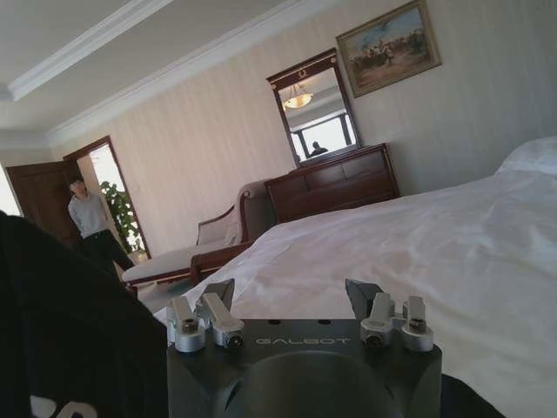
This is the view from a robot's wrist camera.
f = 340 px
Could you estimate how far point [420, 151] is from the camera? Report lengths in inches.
125.9 inches

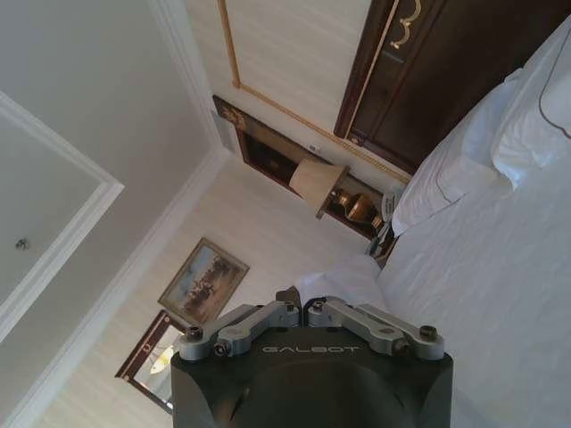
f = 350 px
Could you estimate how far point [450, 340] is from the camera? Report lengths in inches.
28.6 inches

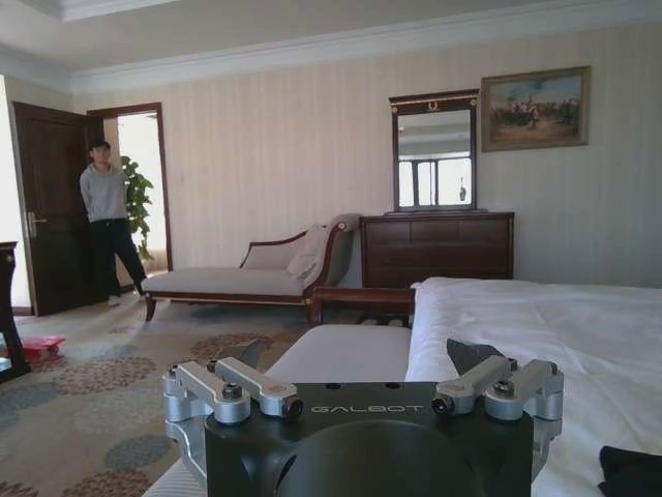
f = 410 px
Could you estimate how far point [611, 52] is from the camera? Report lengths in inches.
122.9 inches

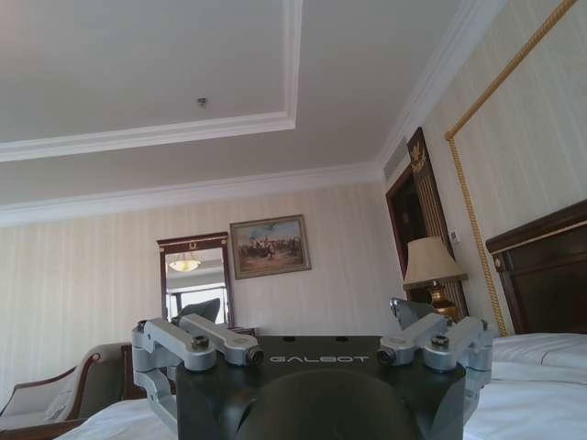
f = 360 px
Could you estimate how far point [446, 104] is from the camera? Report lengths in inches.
97.6 inches

